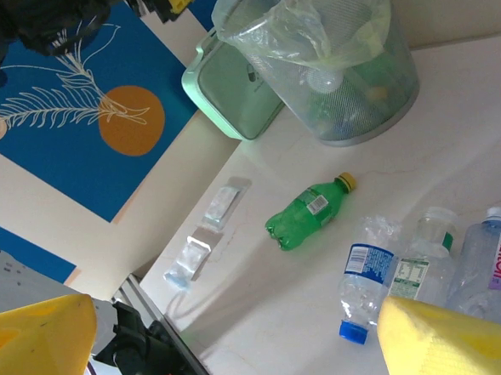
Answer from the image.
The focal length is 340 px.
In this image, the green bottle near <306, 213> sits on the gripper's right.
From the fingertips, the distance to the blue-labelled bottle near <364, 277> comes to 34 cm.
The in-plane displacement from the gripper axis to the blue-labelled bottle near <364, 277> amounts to 15 cm to the right and 19 cm down.
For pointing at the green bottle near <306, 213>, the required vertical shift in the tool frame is down.
